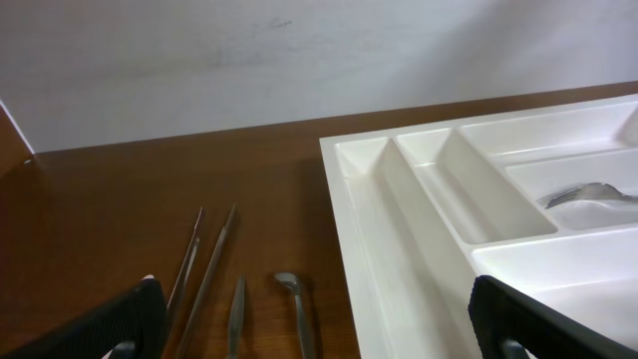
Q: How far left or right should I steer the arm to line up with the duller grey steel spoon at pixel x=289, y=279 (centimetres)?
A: 2.8 cm to the left.
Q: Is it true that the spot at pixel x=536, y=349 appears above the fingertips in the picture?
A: No.
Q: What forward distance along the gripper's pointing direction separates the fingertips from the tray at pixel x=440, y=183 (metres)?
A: Looks like 0.288 m.
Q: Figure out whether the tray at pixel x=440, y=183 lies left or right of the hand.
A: Pretty sure it's right.
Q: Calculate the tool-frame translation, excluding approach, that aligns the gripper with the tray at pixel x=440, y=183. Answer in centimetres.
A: You'd move 14.9 cm to the right and 10.9 cm down.
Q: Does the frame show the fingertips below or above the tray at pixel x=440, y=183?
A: In the frame, the fingertips are below the tray at pixel x=440, y=183.
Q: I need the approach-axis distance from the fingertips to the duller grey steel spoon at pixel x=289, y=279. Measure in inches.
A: About 6.2 in along the axis.
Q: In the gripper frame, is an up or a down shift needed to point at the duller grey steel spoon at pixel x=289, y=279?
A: The gripper should go down.
